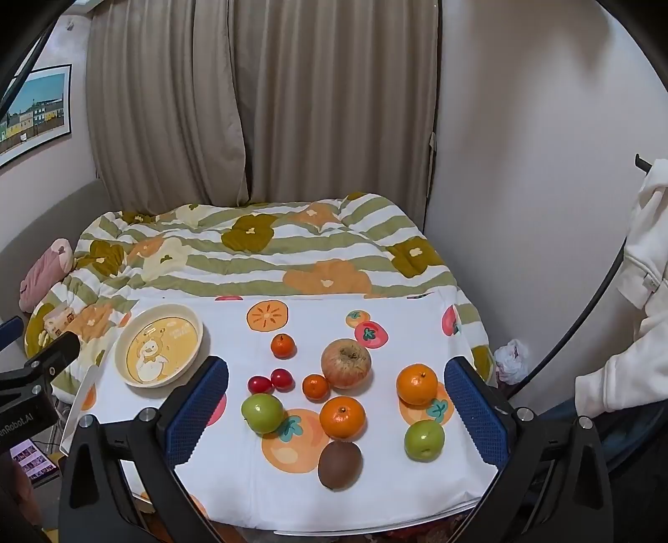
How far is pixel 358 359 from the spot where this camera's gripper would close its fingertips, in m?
0.218

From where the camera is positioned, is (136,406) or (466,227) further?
(466,227)

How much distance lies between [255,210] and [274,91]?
0.652m

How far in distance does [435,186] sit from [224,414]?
4.695ft

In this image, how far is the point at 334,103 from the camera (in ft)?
3.563

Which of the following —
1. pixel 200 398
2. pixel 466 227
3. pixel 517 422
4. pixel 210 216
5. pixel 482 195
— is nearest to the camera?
pixel 517 422

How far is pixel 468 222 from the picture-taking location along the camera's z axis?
3.349ft

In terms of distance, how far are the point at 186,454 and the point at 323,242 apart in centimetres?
91.9

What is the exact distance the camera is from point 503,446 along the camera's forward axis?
0.188ft

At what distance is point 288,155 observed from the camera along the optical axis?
4.036ft

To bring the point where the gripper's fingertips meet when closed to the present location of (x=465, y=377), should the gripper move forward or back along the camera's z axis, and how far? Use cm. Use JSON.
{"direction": "back", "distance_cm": 3.6}

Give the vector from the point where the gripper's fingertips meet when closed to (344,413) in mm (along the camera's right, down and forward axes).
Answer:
(11, 120, 157)

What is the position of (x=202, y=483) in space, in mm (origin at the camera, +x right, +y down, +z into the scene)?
(-169, 253, 222)

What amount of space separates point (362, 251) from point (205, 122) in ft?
3.382

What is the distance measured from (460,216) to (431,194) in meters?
0.339

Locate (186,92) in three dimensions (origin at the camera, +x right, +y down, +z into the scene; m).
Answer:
(-0.774, -1.012, 0.883)

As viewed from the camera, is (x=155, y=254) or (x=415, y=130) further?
(x=415, y=130)

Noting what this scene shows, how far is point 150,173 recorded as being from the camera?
1182 mm

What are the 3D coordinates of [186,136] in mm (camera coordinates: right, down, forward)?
(-817, -823, 1067)

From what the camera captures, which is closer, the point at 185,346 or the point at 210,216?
the point at 185,346

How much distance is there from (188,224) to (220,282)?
618mm

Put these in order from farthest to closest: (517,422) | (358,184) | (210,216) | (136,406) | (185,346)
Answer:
(358,184), (210,216), (185,346), (136,406), (517,422)

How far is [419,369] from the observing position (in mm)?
329

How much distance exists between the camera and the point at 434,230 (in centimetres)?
136.8

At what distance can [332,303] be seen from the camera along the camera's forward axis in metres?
0.504

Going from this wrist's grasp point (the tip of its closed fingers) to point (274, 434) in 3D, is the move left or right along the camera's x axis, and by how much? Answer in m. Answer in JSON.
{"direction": "left", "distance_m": 0.081}

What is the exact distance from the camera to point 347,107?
111.0 cm
